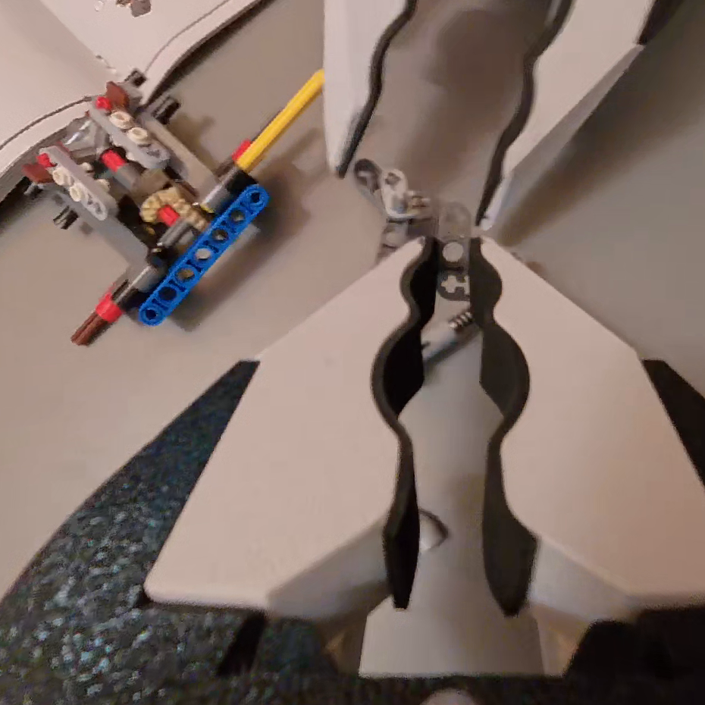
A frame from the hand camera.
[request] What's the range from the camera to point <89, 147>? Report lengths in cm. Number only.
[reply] 21.2
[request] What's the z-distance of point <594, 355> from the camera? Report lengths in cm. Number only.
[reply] 9.3
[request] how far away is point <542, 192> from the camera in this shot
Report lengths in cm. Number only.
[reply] 19.7
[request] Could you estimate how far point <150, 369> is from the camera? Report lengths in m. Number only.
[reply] 0.215
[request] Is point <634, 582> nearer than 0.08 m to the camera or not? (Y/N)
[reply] Y
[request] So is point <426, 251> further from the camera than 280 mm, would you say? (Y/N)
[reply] N
